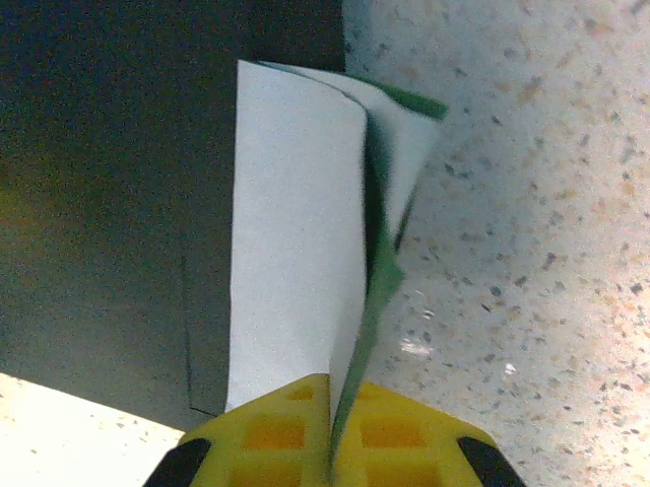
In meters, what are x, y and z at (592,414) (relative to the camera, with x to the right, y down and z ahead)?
(0.078, 0.049, 0.116)

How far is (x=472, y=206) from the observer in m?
0.102

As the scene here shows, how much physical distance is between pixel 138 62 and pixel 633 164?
5.01 inches

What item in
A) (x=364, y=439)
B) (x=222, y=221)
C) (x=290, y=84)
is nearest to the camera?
(x=364, y=439)

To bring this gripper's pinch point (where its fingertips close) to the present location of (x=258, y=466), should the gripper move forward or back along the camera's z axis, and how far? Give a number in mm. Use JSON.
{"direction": "back", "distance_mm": 35}

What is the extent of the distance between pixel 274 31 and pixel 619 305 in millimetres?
112

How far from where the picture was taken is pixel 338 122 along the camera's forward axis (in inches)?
3.71

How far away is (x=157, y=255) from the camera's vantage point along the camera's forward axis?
132 mm

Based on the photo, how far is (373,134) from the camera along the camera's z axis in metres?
0.089

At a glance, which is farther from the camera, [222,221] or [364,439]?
[222,221]

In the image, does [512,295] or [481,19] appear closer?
[481,19]

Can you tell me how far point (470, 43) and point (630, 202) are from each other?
0.053 m

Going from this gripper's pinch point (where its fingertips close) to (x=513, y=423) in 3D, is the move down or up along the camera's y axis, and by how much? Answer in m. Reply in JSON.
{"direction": "down", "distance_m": 0.021}

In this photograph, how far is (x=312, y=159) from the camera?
102 mm

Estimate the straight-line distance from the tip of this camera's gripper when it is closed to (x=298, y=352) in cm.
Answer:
3.7

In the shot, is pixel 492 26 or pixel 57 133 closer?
pixel 492 26

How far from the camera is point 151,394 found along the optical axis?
161 millimetres

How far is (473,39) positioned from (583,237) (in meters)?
0.055

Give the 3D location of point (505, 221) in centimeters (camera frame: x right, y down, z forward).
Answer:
(4.6, -0.7, 10.2)

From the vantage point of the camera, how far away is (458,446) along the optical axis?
0.060 m

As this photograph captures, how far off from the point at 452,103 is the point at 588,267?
5.4 cm

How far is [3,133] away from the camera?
13.1 centimetres

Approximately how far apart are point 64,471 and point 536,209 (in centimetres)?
25.1

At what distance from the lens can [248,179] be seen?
4.41 inches

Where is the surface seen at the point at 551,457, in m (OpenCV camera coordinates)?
(0.072, 0.067, 0.125)

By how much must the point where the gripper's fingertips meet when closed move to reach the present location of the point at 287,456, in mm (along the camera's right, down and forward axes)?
(-7, -3, -34)

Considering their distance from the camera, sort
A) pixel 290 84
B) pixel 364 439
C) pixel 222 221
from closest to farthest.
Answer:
pixel 364 439 < pixel 290 84 < pixel 222 221
